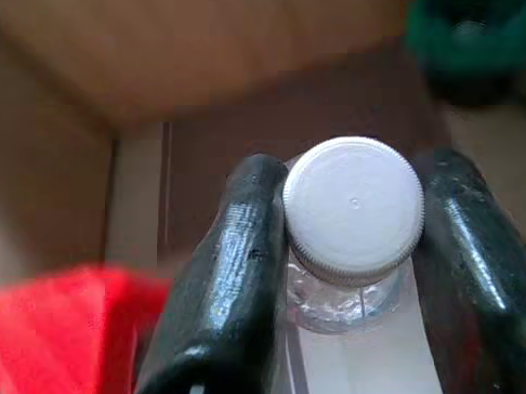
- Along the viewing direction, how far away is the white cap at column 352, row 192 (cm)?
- 8.3 centimetres
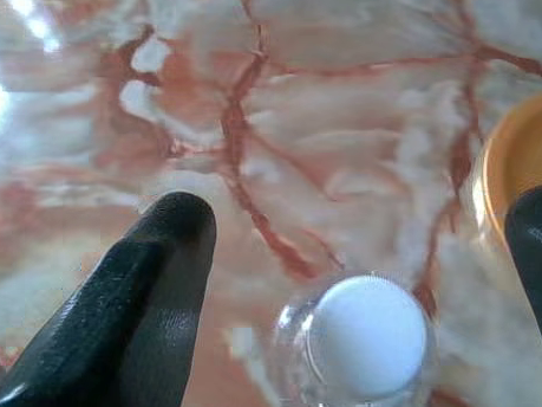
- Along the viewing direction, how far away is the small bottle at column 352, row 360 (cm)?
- 11.3 centimetres
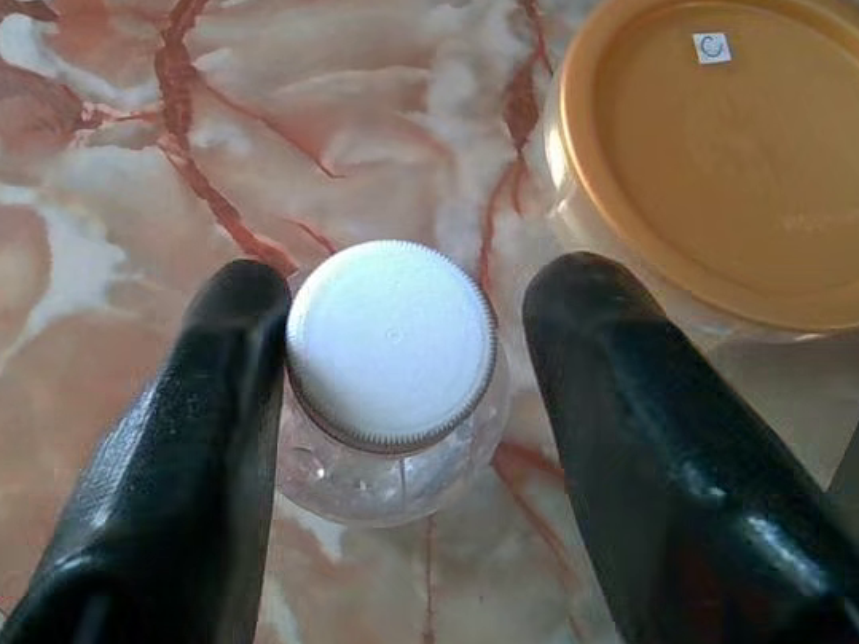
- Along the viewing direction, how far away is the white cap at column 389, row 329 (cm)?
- 9.2 centimetres
